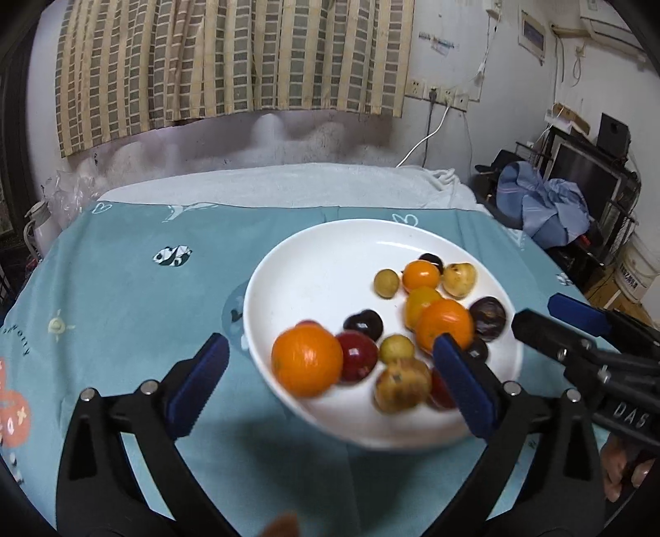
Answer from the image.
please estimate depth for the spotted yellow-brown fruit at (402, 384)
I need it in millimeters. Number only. 143
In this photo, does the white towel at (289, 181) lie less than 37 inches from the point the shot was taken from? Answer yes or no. yes
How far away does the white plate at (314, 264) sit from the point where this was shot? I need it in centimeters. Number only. 26.6
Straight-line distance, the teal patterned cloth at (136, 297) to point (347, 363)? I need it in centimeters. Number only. 23.1
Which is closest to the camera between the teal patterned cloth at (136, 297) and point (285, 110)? teal patterned cloth at (136, 297)
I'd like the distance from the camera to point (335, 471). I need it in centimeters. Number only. 12.5
